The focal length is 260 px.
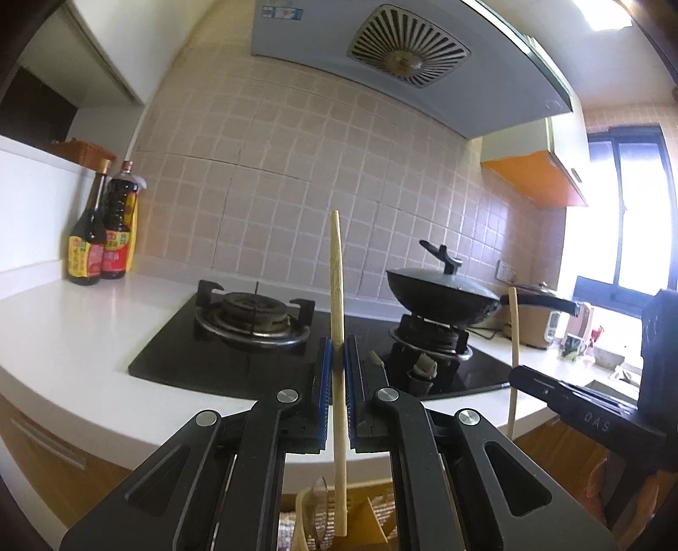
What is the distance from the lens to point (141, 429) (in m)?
0.140

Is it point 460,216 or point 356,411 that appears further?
point 460,216

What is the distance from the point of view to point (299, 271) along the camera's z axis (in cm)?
75.5

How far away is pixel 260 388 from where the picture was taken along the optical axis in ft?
0.870

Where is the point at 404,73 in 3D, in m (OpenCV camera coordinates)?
(0.188, -0.600, 0.557)

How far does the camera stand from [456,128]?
82.0 centimetres

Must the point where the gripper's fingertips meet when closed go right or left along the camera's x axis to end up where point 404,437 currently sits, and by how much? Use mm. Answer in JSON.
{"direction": "right", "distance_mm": 18}

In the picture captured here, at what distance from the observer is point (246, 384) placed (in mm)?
266

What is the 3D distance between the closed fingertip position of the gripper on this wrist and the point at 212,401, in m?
0.174

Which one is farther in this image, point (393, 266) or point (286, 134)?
point (393, 266)

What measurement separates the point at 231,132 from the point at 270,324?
0.575 meters

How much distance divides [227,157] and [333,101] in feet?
1.238

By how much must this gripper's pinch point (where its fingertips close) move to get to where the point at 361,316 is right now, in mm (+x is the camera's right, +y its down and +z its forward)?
(66, 67, 609)

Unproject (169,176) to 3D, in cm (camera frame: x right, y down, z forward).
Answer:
(-48.4, -29.9, 58.7)

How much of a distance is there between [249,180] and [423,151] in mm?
602

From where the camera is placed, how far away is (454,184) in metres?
0.874

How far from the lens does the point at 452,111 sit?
733 mm

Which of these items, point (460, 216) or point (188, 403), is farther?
point (460, 216)

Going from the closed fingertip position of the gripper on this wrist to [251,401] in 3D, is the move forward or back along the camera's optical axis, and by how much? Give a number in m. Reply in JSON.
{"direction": "forward", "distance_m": 0.108}

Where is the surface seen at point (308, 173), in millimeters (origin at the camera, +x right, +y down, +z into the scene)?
(-88, -316, 714)

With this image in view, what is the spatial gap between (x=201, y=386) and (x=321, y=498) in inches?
7.06

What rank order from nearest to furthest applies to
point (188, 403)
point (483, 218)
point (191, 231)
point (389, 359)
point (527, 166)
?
point (188, 403) → point (389, 359) → point (191, 231) → point (527, 166) → point (483, 218)

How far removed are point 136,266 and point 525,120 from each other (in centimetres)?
130.9

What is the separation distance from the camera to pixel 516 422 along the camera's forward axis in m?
0.276

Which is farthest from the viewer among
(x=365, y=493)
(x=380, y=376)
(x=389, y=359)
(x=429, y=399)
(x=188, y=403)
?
(x=389, y=359)

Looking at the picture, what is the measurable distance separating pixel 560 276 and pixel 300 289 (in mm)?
1217

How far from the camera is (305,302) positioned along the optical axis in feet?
1.619
